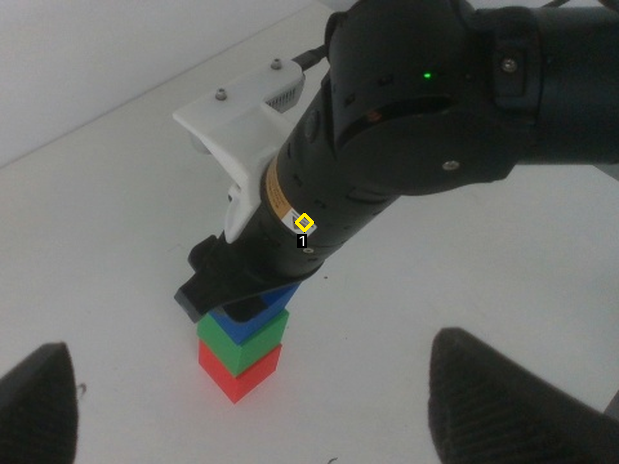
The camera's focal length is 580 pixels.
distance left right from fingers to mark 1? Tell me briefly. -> 2.7 centimetres to the right, more or less.
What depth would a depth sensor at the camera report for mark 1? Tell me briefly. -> Roughly 26.5 centimetres from the viewpoint.
